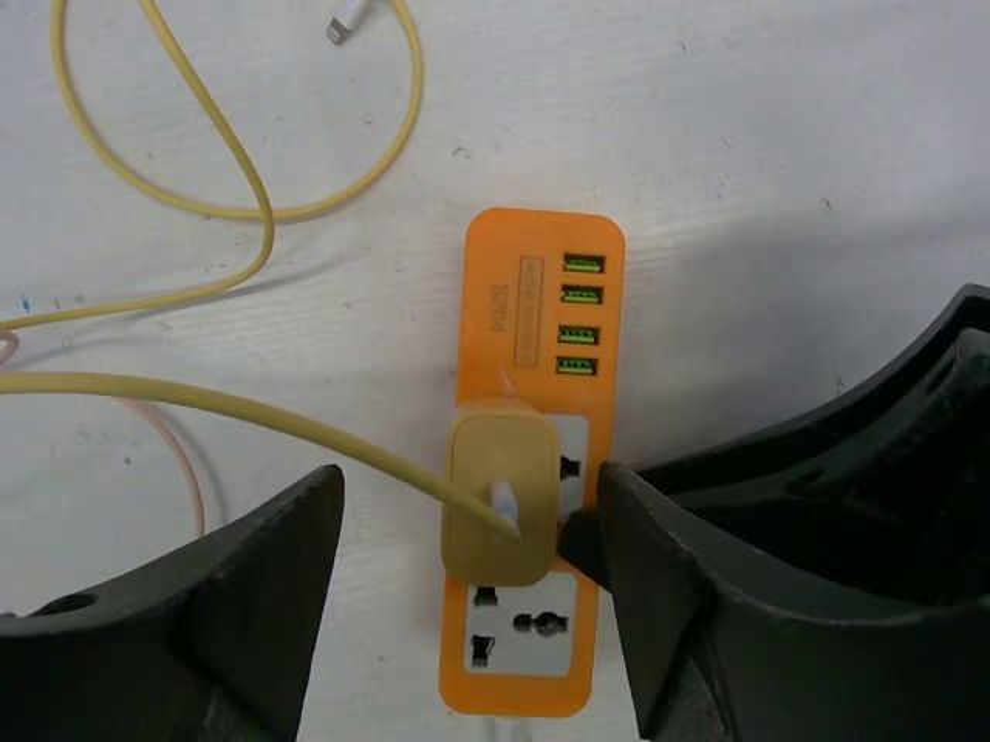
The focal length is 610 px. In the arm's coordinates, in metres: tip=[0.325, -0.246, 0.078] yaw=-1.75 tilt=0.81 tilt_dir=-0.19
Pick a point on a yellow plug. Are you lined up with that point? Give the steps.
Yellow plug: pixel (503, 487)
Spot straight below the gripper: (472, 473)
Error right in the image ≈ 0.008 m
Error up in the image ≈ -0.004 m
Image right, in the arm's axes = (cos(yaw), sin(yaw)) = (cos(-1.75), sin(-1.75)) = (-0.178, -0.984)
Image up, in the arm's axes = (-sin(yaw), cos(yaw)) = (0.984, -0.178)
Move = error right * image right + error up * image up = 0.008 * (-0.178, -0.984) + (-0.004) * (0.984, -0.178) = (-0.005, -0.007) m
Target = tip + move = (0.325, -0.246) + (-0.005, -0.007) = (0.320, -0.253) m
Length of the move = sqrt((-0.005)^2 + (-0.007)^2) = 0.009 m
Lined up (within 0.02 m)? 0.009 < 0.02, so yes
